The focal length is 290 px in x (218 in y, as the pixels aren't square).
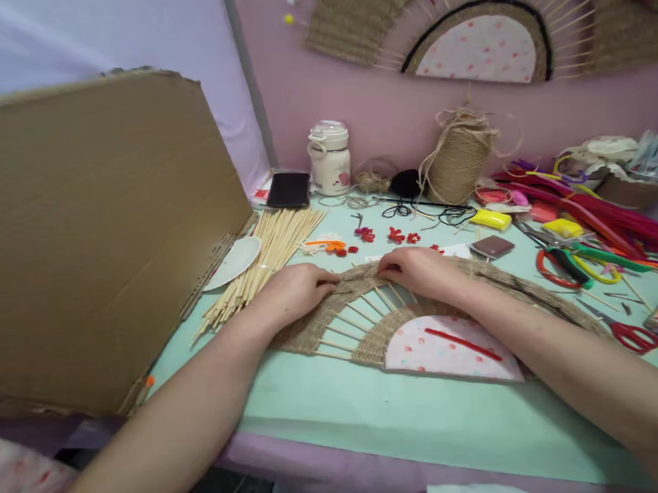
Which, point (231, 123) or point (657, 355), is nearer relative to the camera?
point (657, 355)

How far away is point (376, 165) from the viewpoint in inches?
24.55

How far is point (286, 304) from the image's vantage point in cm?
30.6

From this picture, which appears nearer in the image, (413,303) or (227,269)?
(413,303)

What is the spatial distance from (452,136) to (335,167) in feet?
0.735

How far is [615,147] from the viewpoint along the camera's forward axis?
442 millimetres

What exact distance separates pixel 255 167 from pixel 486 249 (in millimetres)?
487

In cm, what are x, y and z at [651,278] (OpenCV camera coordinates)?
(49.8, 6.5, 39.3)

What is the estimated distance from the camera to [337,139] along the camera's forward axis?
1.760 feet

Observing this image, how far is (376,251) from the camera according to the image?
47.2 centimetres

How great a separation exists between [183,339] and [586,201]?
27.19 inches

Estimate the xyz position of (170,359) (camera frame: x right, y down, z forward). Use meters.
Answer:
(-0.178, 0.170, 0.345)

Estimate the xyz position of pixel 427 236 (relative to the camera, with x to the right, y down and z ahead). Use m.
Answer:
(0.174, -0.023, 0.489)

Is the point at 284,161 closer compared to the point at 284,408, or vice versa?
the point at 284,408

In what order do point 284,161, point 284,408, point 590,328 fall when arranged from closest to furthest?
point 284,408, point 590,328, point 284,161

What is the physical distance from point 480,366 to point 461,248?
0.239 m

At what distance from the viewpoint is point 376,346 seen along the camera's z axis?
0.324m

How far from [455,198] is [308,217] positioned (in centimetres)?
30.8

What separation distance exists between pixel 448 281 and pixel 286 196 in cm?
60.5

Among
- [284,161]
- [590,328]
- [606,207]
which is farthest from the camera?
[284,161]

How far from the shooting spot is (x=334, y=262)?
1.502 ft

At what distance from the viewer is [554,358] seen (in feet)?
0.782

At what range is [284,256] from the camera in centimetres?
47.2
